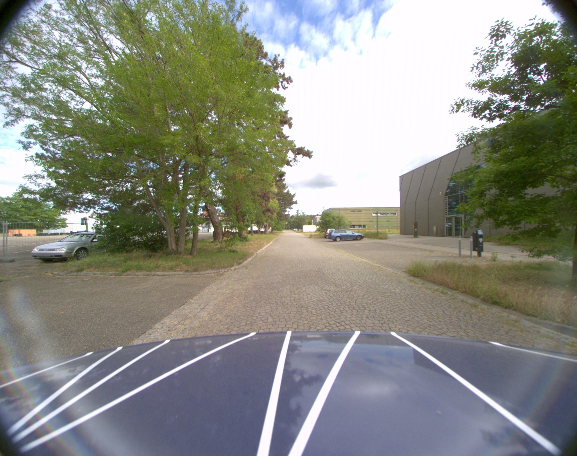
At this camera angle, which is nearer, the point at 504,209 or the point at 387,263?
the point at 504,209

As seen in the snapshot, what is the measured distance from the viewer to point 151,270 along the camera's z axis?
23.9 feet

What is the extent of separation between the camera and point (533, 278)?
589cm

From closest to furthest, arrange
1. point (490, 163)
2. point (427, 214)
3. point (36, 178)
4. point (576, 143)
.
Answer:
point (576, 143) → point (490, 163) → point (36, 178) → point (427, 214)

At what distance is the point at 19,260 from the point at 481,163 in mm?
21054

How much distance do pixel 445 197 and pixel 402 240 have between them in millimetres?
8032

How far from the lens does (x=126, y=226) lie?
8.95 metres

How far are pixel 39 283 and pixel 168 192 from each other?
509cm

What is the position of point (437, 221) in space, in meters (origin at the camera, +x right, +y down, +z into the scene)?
(18.85, -1.05, 25.75)

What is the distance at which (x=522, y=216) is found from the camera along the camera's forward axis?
14.8ft

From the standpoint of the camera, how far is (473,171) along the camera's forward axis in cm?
531

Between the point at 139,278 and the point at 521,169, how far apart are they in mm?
11108

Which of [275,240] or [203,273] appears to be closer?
[203,273]

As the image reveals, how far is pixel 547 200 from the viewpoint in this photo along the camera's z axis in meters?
4.90

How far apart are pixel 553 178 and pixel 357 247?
12746 mm

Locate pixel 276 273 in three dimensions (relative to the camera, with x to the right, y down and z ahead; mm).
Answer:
(-512, 1655, 7839)

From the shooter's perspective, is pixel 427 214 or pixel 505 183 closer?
pixel 505 183

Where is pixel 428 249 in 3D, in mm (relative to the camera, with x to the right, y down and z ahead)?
(10062, 1355, 14659)

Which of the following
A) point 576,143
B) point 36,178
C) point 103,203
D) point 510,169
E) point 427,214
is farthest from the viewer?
point 427,214

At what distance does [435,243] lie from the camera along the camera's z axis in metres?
17.8

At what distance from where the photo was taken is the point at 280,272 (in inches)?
314

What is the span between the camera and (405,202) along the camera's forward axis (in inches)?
1294

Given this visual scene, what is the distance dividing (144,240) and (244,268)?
5329 millimetres
